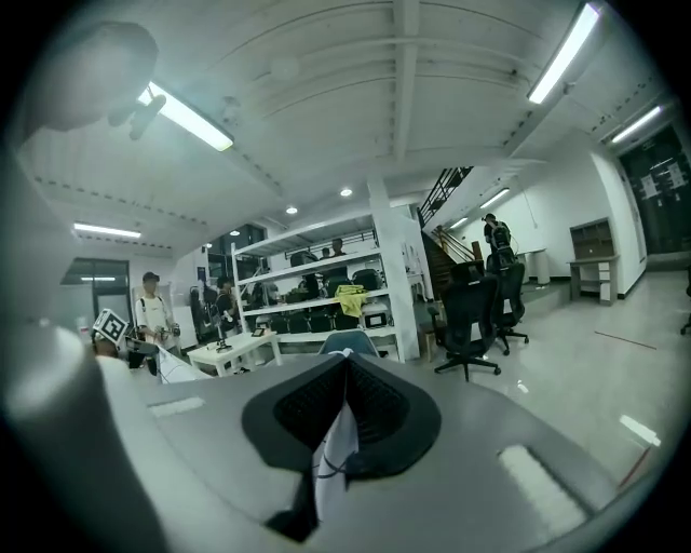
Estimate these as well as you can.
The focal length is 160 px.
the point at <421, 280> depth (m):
4.0
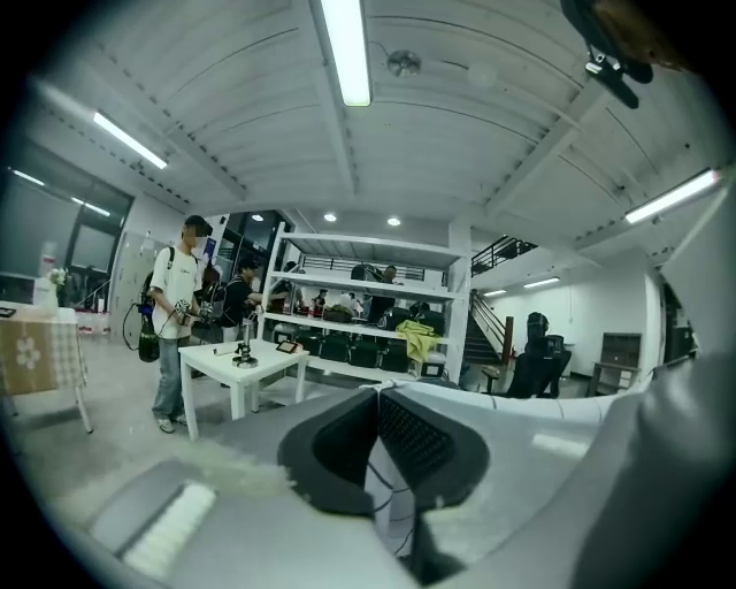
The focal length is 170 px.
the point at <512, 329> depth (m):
3.7
